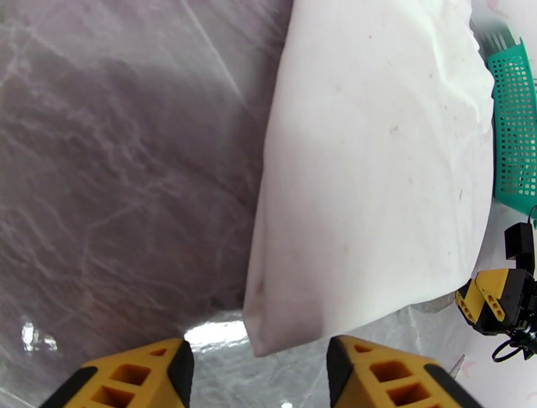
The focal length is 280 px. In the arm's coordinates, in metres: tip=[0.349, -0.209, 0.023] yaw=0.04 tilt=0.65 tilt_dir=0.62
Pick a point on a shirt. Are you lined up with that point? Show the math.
Shirt: at (376, 174)
Spot straight below the gripper: (267, 348)
Offset right in the picture ≈ 0.050 m
Offset up in the picture ≈ 0.060 m
Picture right, in the arm's axes = (cos(yaw), sin(yaw)) = (cos(0.04), sin(0.04)) = (0.999, 0.040)
Picture up, in the arm's axes = (-sin(yaw), cos(yaw)) = (-0.040, 0.999)
Move = offset right × picture right + offset up × picture up = 0.050 × (0.999, 0.040) + 0.060 × (-0.040, 0.999) = (0.048, 0.062) m
Goal = tip + move = (0.349, -0.209) + (0.048, 0.062) = (0.397, -0.147) m
Length of the move = √(0.048² + 0.062²) = 0.078 m
Lined up (within 0.02 m)? 0.078 ≥ 0.02, so no
